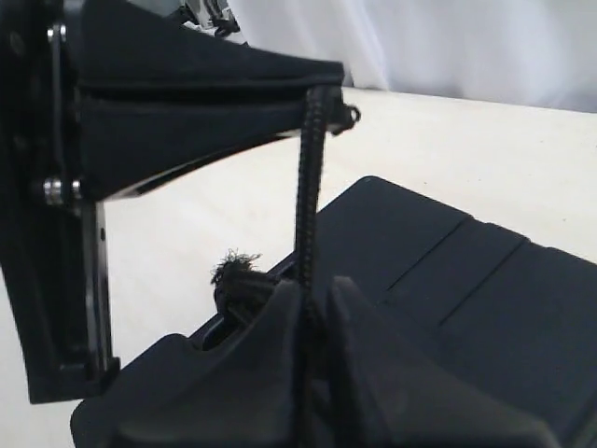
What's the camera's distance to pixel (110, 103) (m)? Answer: The depth is 0.119 metres.
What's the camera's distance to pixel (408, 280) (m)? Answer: The depth is 0.271 metres.
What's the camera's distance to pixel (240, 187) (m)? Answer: The depth is 0.533 metres.
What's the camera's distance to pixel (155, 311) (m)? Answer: The depth is 0.419 metres.
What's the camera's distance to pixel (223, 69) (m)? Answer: The depth is 0.123 metres.
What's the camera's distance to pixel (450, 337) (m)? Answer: The depth is 0.234 metres.
